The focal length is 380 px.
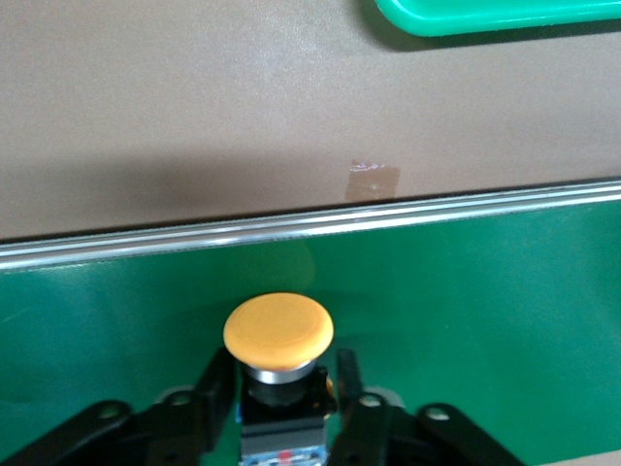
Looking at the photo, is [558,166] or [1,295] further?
[558,166]

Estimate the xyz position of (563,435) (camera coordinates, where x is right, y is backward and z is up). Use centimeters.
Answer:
(13.3, -19.8, -10.7)

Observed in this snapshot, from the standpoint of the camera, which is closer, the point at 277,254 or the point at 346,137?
the point at 277,254

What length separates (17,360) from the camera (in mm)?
143

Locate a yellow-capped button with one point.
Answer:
(279, 330)

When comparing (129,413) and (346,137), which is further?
(346,137)

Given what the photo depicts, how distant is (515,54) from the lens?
205 mm

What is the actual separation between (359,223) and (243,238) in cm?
4.6

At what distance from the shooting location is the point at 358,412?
110mm

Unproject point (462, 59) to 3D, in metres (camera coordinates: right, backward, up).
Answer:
(0.081, -0.202, 0.095)

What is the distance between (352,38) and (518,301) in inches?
5.94

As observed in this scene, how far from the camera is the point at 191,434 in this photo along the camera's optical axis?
0.316ft

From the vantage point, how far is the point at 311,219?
15.5 centimetres

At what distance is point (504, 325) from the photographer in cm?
17.2

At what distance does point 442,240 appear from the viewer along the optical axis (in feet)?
0.506

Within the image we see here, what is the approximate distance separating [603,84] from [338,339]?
0.215 metres

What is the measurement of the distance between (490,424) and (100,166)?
238 millimetres

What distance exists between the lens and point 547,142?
0.736ft
